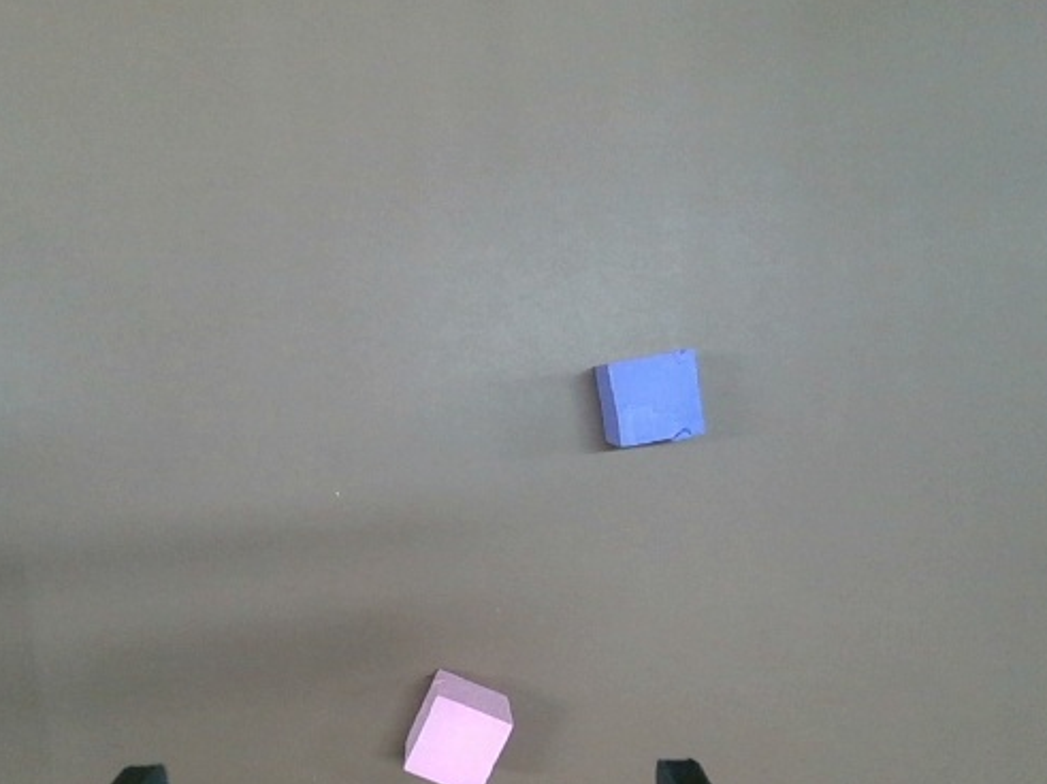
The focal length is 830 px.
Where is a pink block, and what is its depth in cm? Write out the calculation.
Pixel: (461, 725)
Edges: (439, 782), (479, 686)
Apparent size = sqrt((479 - 439)^2 + (782 - 686)^2) = 104 px
True size ≈ 7.5 cm
Depth = focal length * true size / apparent size = 830 * 7.5 / 104 = 59.9 cm
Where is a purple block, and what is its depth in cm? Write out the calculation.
Pixel: (651, 395)
Edges: (644, 356), (655, 441)
Apparent size = sqrt((655 - 644)^2 + (441 - 356)^2) = 86 px
True size ≈ 5.8 cm
Depth = focal length * true size / apparent size = 830 * 5.8 / 86 = 56.0 cm
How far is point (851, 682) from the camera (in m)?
0.650
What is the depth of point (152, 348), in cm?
61.6
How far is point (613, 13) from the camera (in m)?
0.601
